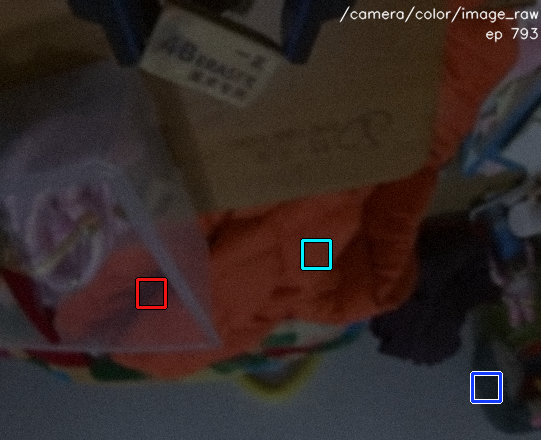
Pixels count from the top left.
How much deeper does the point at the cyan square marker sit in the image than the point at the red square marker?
3 in

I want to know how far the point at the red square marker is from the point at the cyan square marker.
6 in

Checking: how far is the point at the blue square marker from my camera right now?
57 in

